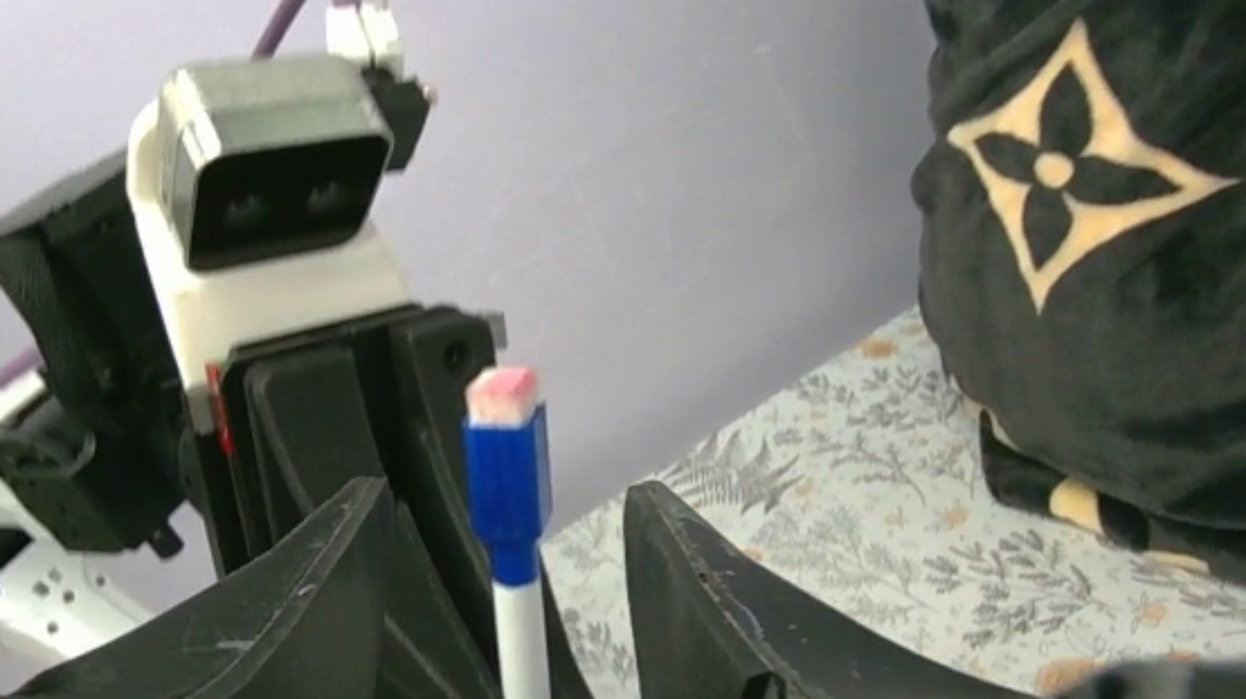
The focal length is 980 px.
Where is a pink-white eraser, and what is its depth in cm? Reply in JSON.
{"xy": [504, 389], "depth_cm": 16.5}
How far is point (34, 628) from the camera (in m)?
0.501
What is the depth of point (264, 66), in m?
0.194
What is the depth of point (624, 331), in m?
0.856
